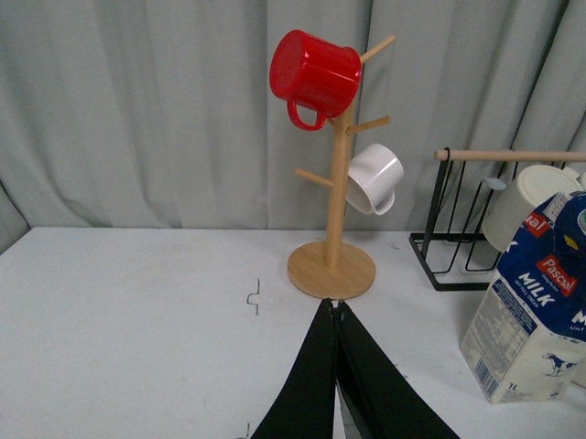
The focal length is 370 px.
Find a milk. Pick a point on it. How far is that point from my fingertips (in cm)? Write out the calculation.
Where the fingertips would meet: at (324, 301), depth: about 10.2 cm
Milk: at (536, 301), depth: about 31.3 cm
Ahead = object depth - fingertip depth = 31.3 - 10.2 = 21.1 cm
Right of the fingertips: about 20.1 cm
Down from the fingertips: about 4.5 cm
Distance = sqrt(ahead^2 + right^2 + down^2) = sqrt(21.1^2 + 20.1^2 + 4.5^2) = 29.5 cm
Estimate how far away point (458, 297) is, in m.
0.489
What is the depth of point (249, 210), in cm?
59.0
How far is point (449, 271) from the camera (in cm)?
52.3
